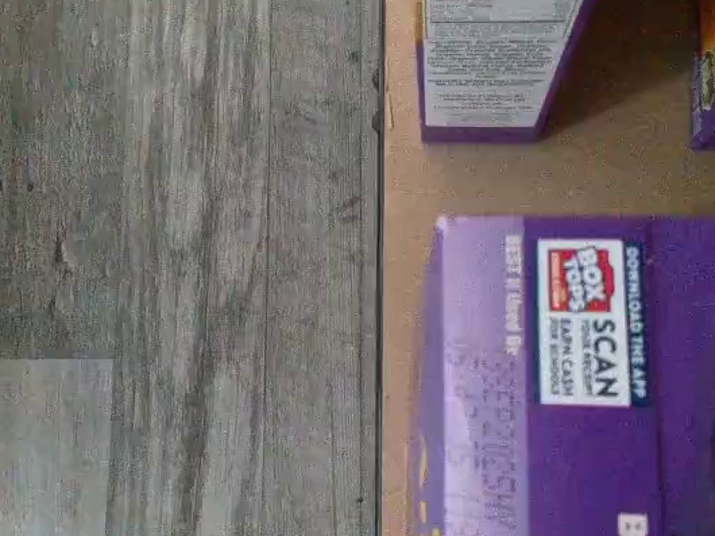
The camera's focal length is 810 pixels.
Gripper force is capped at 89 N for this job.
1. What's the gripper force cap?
89 N
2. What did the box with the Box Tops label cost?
Can't tell from the photo
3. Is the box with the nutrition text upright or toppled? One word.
Upright
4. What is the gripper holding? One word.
Nothing
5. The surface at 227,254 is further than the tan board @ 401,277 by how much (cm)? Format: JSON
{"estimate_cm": 7.8}
